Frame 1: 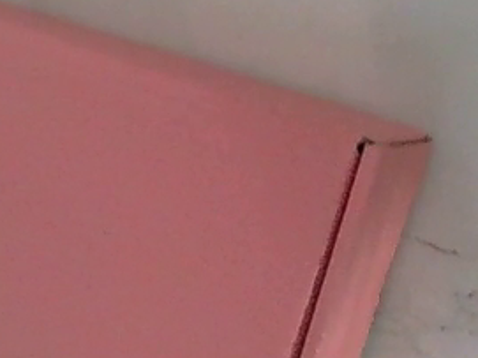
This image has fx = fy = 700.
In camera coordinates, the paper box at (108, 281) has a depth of 18.2 cm.
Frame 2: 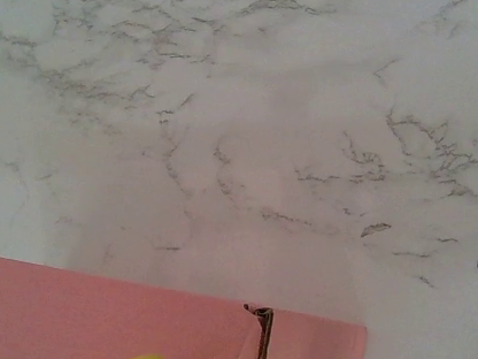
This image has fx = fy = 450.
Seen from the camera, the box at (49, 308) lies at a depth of 13.6 cm.
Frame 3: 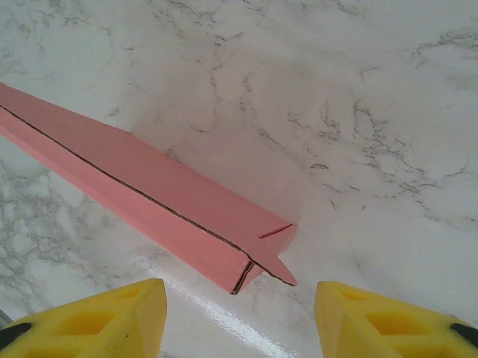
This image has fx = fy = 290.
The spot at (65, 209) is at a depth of 33.1 cm.
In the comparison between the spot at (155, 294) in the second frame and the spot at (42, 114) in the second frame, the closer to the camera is the spot at (155, 294) in the second frame.
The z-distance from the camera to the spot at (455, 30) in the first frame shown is 15.9 cm.
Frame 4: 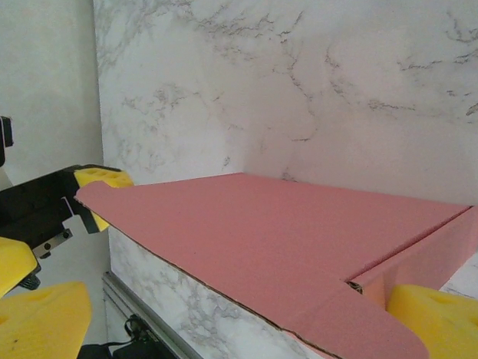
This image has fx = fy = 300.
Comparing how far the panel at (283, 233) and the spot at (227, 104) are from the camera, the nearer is the panel at (283, 233).
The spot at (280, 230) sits 14.2 cm from the camera.
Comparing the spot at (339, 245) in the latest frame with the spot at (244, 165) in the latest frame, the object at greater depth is the spot at (244, 165) in the latest frame.
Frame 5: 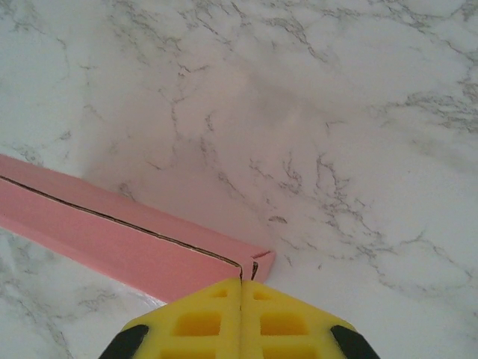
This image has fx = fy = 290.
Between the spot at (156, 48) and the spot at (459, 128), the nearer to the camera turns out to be the spot at (459, 128).
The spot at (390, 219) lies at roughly 22.0 cm from the camera.
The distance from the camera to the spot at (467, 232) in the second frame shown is 20.5 cm.
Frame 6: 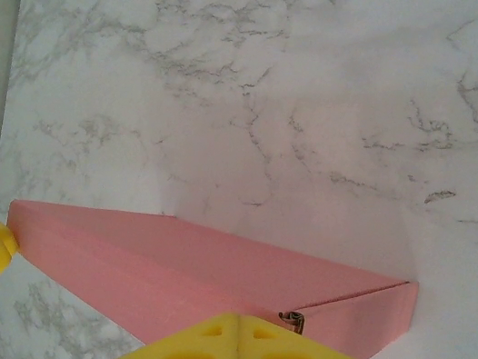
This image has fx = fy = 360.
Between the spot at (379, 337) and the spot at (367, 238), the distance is 7.0 cm.
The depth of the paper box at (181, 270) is 12.0 cm.
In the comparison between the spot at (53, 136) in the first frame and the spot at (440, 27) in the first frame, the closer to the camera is the spot at (440, 27) in the first frame.
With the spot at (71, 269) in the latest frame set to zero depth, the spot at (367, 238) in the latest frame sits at 4.8 cm.
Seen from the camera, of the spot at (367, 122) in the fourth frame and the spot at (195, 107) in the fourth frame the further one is the spot at (195, 107) in the fourth frame.
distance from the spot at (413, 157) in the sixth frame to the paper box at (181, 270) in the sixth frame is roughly 14.6 cm
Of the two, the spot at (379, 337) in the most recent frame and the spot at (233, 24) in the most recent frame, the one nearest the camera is the spot at (379, 337) in the most recent frame.
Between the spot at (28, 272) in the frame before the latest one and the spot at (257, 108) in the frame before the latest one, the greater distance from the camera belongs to the spot at (28, 272) in the frame before the latest one.
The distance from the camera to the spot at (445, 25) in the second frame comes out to 24.1 cm.
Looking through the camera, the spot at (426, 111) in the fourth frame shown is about 18.0 cm away.
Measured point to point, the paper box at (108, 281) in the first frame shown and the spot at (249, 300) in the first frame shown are 4.5 cm apart.
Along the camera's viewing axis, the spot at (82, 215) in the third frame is 32.4 cm out.
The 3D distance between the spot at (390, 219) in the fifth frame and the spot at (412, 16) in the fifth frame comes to 15.8 cm.
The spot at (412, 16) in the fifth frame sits 22.6 cm from the camera.
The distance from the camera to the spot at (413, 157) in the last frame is 19.9 cm.
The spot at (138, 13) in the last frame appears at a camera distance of 39.4 cm.
